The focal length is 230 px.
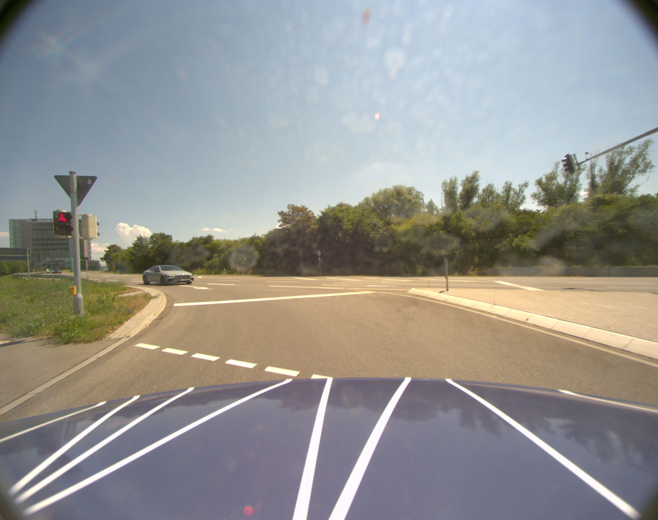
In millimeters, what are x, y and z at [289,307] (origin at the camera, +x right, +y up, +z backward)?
(-1405, -1522, -7930)

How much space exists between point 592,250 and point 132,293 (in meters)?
37.3

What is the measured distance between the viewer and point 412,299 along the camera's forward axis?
8.75 metres

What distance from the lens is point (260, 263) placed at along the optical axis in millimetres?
38560

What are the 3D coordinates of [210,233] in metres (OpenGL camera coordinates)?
(-25.37, 6.15, -48.72)

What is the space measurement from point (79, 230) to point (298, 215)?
28.0 m

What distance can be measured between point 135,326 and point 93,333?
0.73 m

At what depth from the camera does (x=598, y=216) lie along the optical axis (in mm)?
21697

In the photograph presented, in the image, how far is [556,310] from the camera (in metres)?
5.99

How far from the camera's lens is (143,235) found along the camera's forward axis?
61.2 m

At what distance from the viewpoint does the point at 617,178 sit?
88.9 feet

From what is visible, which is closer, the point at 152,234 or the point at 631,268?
the point at 631,268

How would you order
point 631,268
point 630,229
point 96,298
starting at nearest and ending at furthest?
point 96,298 → point 631,268 → point 630,229

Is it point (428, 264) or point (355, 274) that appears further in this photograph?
point (355, 274)

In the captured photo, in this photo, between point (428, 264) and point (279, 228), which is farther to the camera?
point (279, 228)

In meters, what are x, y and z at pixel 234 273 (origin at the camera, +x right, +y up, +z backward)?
(-16.58, -1.86, -40.05)

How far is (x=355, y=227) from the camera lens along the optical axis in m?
30.9

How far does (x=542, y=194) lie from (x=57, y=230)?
1813 inches

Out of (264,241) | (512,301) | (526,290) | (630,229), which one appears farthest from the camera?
(264,241)

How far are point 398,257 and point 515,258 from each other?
11672 millimetres

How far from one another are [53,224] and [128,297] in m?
7.31

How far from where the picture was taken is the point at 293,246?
36860mm

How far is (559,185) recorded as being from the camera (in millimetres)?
29965
